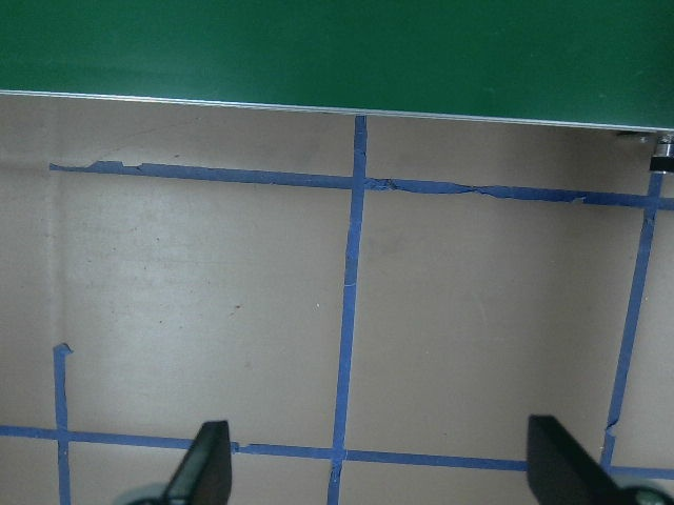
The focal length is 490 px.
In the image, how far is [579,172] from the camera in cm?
39.5

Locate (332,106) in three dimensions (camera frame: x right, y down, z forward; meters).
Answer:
(-0.006, -0.095, 0.318)

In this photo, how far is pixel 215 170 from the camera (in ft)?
1.305

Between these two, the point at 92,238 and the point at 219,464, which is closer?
the point at 219,464

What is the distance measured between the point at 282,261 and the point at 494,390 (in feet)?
0.713

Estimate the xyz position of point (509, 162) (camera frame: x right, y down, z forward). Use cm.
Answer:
(13.6, -7.2, 39.4)

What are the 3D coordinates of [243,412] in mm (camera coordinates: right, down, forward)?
(-87, 144, 434)

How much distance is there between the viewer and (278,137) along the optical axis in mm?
393

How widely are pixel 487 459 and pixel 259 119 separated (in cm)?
35.7

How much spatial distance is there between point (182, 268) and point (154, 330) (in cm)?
6.2

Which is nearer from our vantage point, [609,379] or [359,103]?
[359,103]

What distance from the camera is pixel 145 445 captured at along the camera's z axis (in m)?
0.441

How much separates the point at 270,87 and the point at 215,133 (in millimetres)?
93

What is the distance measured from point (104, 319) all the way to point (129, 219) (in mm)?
91

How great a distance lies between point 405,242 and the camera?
1.334 ft

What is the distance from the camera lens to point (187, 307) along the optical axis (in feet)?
1.372

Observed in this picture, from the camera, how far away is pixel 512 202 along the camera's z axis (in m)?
0.400

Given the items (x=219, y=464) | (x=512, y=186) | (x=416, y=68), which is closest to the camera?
(x=219, y=464)

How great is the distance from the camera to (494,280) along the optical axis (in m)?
0.411

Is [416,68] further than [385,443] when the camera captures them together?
No

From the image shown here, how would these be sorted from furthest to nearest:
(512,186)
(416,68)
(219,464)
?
(512,186), (416,68), (219,464)

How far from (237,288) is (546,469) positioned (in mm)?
319

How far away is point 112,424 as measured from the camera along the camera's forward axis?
0.438m
